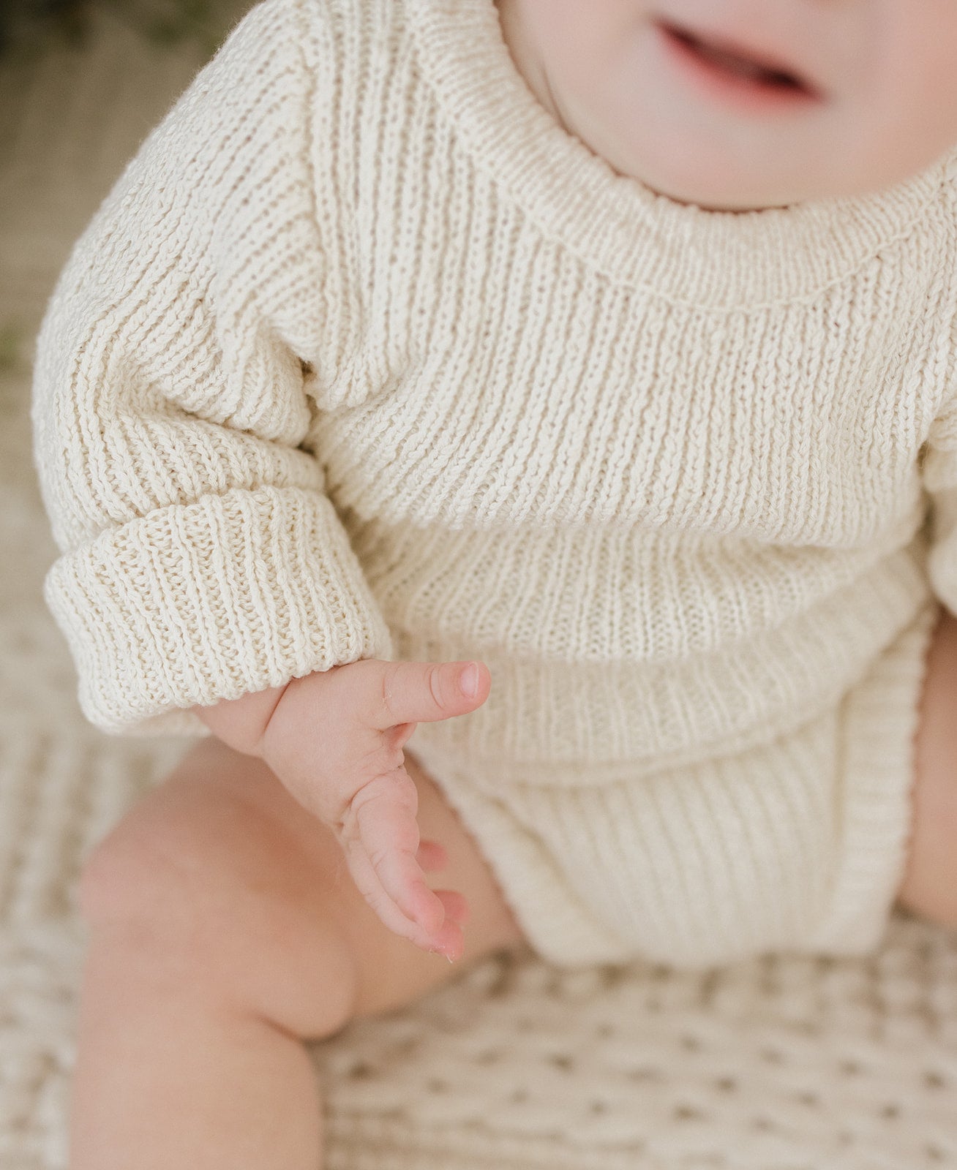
- How far is the rolled sleeve cuff @ <211, 605> from me, looking through this camera? (Unit: cm) Round it.
- 56 cm
